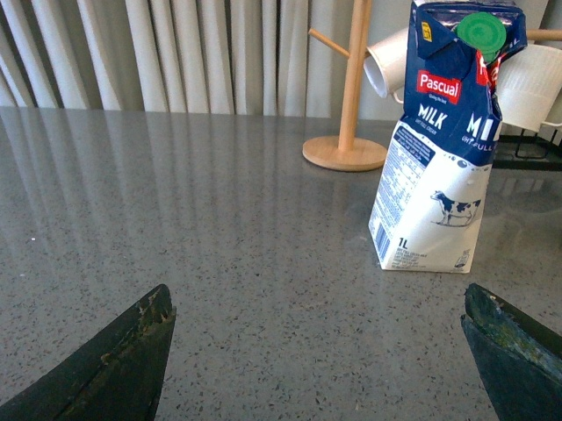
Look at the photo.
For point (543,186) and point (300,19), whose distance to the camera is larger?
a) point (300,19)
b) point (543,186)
a
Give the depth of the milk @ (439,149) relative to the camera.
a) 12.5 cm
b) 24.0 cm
b
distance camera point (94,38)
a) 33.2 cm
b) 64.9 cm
b
